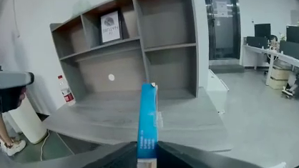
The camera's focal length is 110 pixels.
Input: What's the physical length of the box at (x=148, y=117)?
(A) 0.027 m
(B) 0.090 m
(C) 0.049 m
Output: (B)
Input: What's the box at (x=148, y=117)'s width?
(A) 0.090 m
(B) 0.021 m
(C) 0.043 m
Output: (B)
